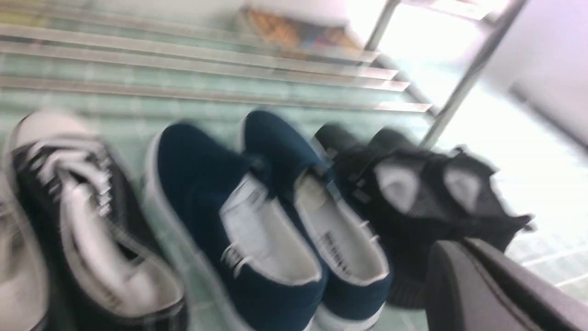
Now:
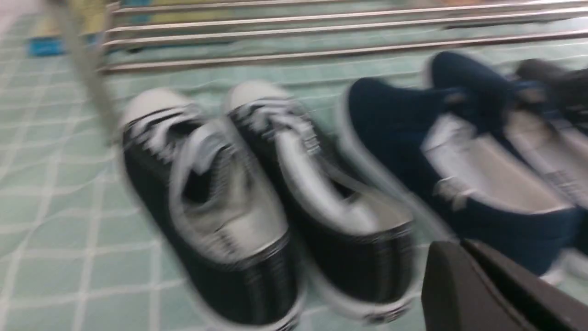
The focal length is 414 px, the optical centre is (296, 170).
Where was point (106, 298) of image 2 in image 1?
out of view
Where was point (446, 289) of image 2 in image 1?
on the gripper
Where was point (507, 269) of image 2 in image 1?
on the gripper
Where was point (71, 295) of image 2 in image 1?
out of view
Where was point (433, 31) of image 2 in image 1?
[264, 85]
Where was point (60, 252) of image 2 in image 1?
out of view
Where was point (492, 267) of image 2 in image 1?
on the gripper
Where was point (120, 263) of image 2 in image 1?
out of view
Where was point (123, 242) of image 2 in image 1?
out of view
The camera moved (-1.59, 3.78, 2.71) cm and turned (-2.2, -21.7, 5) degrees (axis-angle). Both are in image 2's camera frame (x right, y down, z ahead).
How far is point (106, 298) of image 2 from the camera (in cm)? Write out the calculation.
Same point in image 1: out of view, so can't triangulate
Depth ≈ 28.8 cm
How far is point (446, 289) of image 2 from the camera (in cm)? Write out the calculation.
Same point in image 1: it moves with the camera, so can't triangulate
Depth ≈ 9.7 cm
